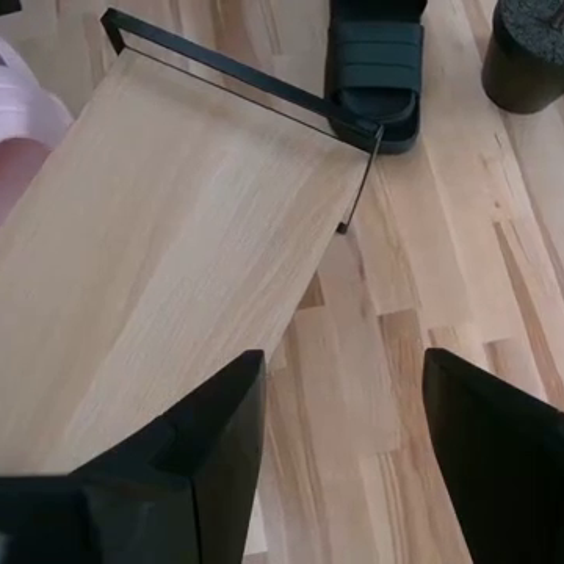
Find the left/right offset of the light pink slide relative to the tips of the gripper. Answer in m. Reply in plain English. 0.220 metres left, more or less.
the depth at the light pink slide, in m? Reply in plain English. I'd say 0.358 metres.
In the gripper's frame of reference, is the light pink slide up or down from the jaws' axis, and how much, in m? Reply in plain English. Target offset 0.038 metres up.
